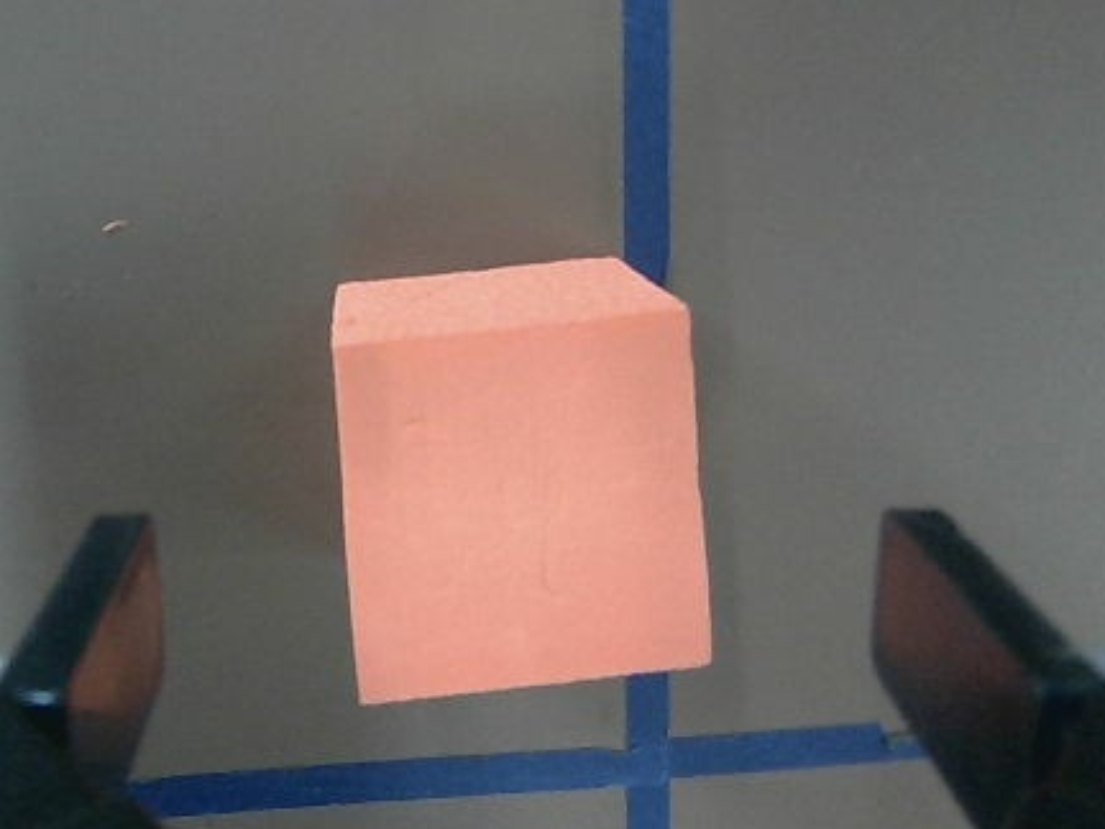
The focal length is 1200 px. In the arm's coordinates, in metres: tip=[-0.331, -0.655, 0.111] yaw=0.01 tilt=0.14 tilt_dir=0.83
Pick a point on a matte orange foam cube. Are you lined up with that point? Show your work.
Matte orange foam cube: pixel (517, 400)
Spot straight below the gripper: (482, 467)
Offset right in the picture ≈ 0.006 m
Offset up in the picture ≈ 0.011 m
Picture right, in the arm's axes = (cos(yaw), sin(yaw)) = (cos(0.01), sin(0.01)) = (1.000, 0.010)
Picture up, in the arm's axes = (-sin(yaw), cos(yaw)) = (-0.010, 1.000)
Move = offset right * picture right + offset up * picture up = 0.006 * (1.000, 0.010) + 0.011 * (-0.010, 1.000) = (0.006, 0.011) m
Goal = tip + move = (-0.331, -0.655) + (0.006, 0.011) = (-0.325, -0.644) m
Distance to move = sqrt(0.006^2 + 0.011^2) = 0.013 m
Lined up (within 0.02 m)? 0.013 < 0.02, so yes
